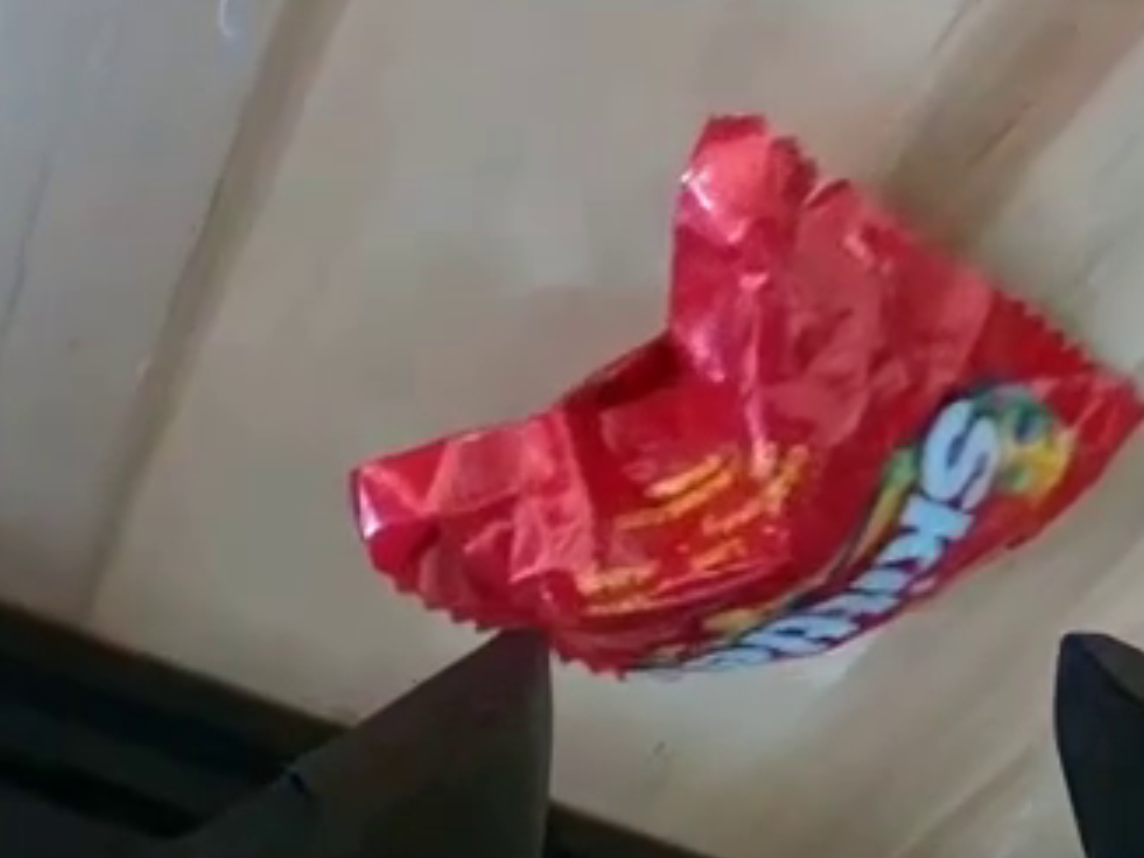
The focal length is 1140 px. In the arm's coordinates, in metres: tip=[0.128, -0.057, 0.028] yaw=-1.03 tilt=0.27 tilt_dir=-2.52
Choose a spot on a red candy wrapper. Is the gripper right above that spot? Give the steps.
Red candy wrapper: at (855, 425)
Spot straight below the gripper: (798, 578)
Gap right in the image ≈ 0.005 m
Gap up in the image ≈ 0.017 m
Image right, in the arm's axes = (cos(yaw), sin(yaw)) = (cos(-1.03), sin(-1.03)) = (0.515, -0.857)
Image up, in the arm's axes = (-sin(yaw), cos(yaw)) = (0.857, 0.515)
Move = gap right · image right + gap up · image up = 0.005 · (0.515, -0.857) + 0.017 · (0.857, 0.515) = (0.017, 0.004) m
Goal = tip + move = (0.128, -0.057) + (0.017, 0.004) = (0.145, -0.053) m
Length of the move = √(0.017² + 0.004²) = 0.017 m
Lined up (within 0.02 m)? 0.017 < 0.02, so yes
